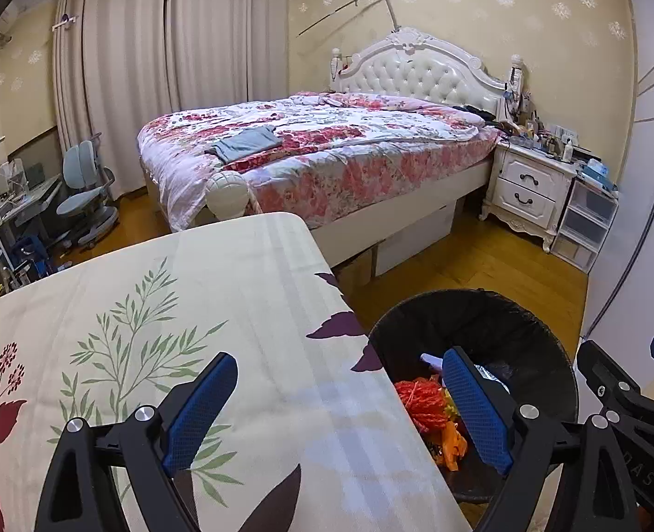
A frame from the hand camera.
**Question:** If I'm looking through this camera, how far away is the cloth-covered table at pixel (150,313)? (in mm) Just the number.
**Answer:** 235

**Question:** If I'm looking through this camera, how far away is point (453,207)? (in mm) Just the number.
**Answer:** 1424

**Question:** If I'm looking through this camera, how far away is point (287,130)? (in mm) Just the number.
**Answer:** 829

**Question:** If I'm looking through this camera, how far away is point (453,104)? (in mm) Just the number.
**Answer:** 1748

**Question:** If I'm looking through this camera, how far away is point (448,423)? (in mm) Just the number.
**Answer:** 274

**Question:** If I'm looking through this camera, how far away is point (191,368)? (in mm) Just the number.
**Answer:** 190

